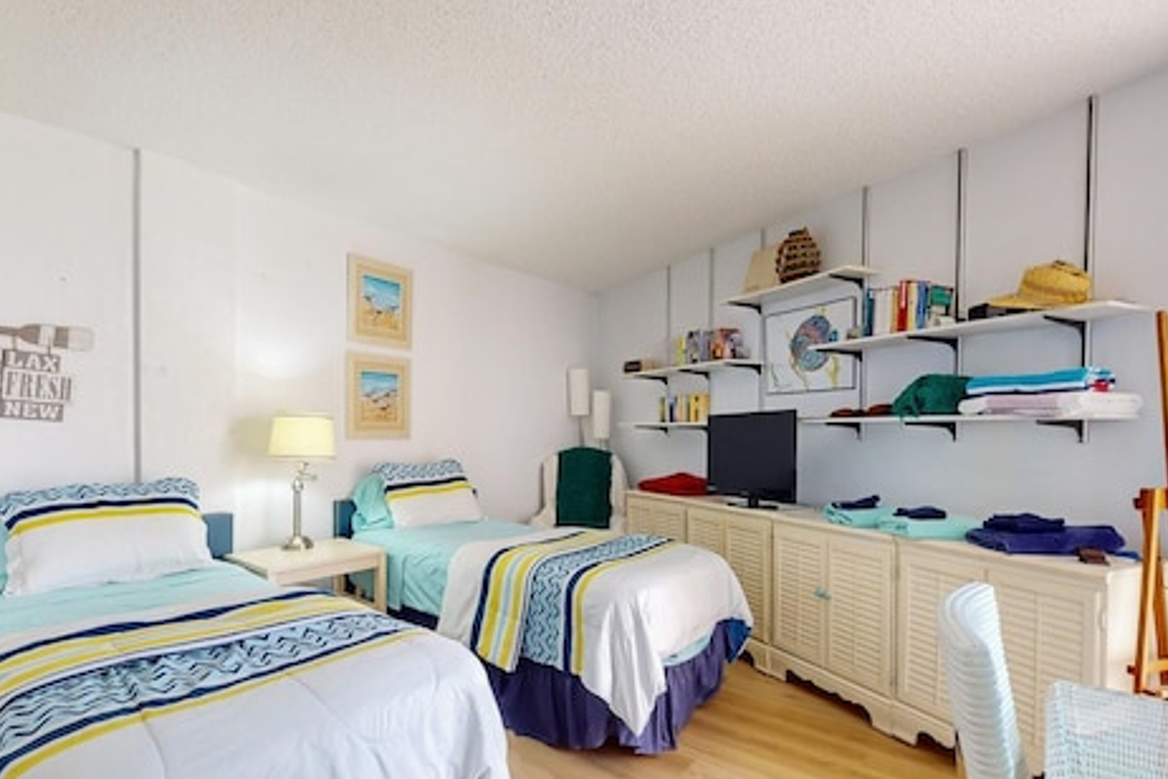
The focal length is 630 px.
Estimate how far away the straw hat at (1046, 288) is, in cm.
232.2
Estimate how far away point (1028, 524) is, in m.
2.274
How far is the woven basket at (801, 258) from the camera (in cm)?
331.8
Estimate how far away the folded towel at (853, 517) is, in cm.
280.3
